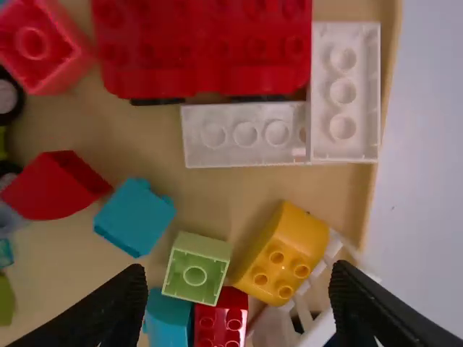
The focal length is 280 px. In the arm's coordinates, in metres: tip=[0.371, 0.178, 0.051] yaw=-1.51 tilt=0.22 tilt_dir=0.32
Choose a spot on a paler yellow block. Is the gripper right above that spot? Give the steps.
Paler yellow block: pixel (282, 258)
Going straight down, the gripper lands at: (246, 203)
Error right in the picture ≈ 0.021 m
Error up in the picture ≈ -0.024 m
Picture right, in the arm's axes = (cos(yaw), sin(yaw)) = (cos(-1.51), sin(-1.51)) = (0.061, -0.998)
Picture up, in the arm's axes = (-sin(yaw), cos(yaw)) = (0.998, 0.061)
Move = error right × picture right + error up × picture up = 0.021 × (0.061, -0.998) + (-0.024) × (0.998, 0.061) = (-0.023, -0.022) m
New position = tip + move = (0.371, 0.178) + (-0.023, -0.022) = (0.348, 0.156) m
Length of the move = √((-0.023)² + (-0.022)²) = 0.032 m
Lined up (within 0.02 m)? 0.032 ≥ 0.02, so no
